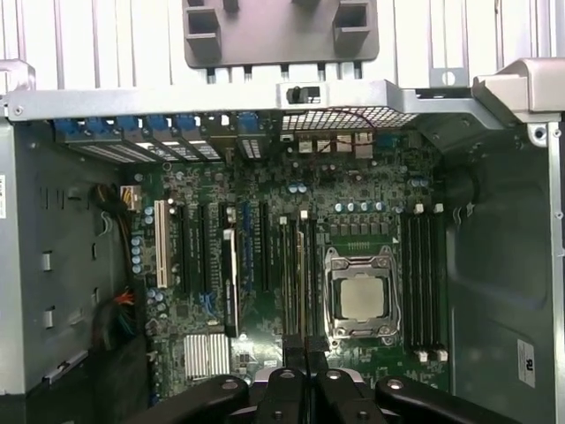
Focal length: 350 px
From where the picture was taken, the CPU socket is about 35.1 centimetres away.
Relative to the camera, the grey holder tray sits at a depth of 36.8 centimetres.
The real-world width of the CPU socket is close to 7.5 centimetres.
